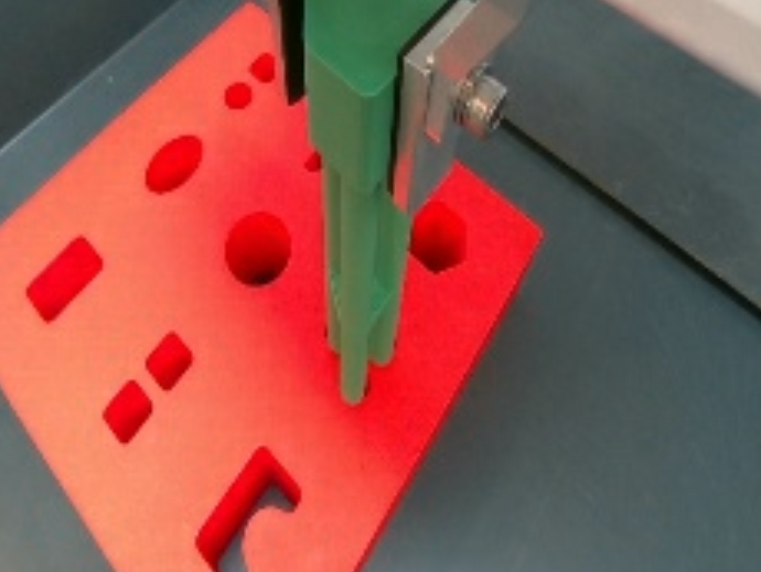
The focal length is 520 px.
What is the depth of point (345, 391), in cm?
21.9
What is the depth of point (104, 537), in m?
0.212
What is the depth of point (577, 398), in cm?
28.9
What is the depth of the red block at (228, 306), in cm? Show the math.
Actual span ~ 22.6 cm
Opposite edges: (83, 149), (400, 491)
Apparent span = sqrt((400 - 83)**2 + (491 - 149)**2) = 466 px
Depth = focal length * actual span / apparent span = 520 * 22.6 / 466 = 25.2 cm
